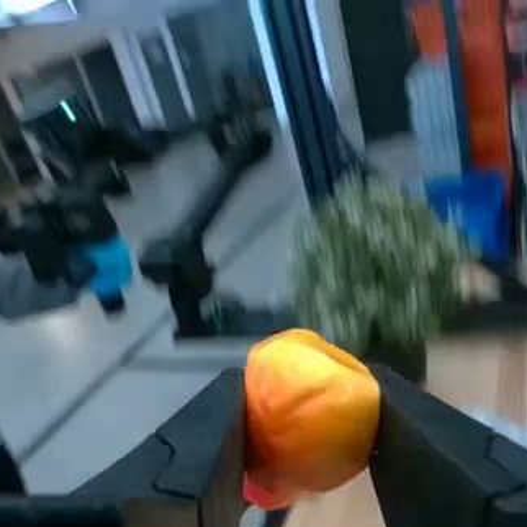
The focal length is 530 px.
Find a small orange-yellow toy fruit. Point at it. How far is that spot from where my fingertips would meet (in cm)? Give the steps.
Where the fingertips would meet: pixel (300, 387), depth: about 10.9 cm
Small orange-yellow toy fruit: pixel (310, 387), depth: about 8.9 cm
Ahead = object depth - fingertip depth = 8.9 - 10.9 = -2.0 cm
Right of the fingertips: about 0.0 cm
Down from the fingertips: about -0.4 cm
Total distance = sqrt(ahead^2 + right^2 + down^2) = sqrt((-2.0)^2 + 0.0^2 + (-0.4)^2) = 2.0 cm
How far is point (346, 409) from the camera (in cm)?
8.8
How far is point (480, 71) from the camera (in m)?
2.198
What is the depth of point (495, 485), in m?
0.060
